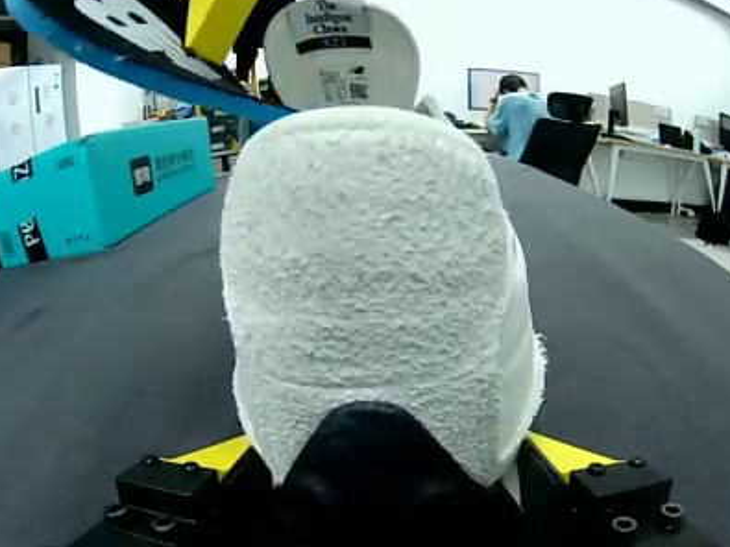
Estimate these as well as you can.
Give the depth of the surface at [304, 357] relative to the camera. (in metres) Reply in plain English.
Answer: It's about 0.07 meters away.
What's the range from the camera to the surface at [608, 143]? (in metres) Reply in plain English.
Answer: 2.49 meters.
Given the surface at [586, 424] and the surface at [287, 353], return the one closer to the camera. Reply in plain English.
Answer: The surface at [287, 353] is nearer.
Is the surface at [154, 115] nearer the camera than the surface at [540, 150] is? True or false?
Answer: False.
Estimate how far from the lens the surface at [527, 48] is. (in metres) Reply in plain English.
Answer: Approximately 2.71 meters.
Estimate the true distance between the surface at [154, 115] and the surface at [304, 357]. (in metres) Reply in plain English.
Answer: Best guess: 3.94 meters.
